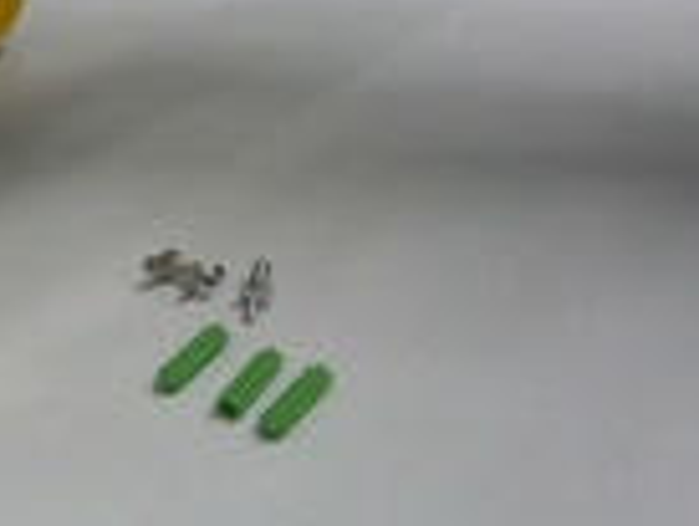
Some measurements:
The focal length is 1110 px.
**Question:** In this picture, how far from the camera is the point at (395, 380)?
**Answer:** about 27.1 centimeters

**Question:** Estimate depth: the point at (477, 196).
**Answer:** about 36.4 centimeters

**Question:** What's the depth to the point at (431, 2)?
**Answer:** about 54.6 centimeters

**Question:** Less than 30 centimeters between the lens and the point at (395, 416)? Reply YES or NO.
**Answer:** YES

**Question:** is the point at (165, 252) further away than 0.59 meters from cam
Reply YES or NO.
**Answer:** NO

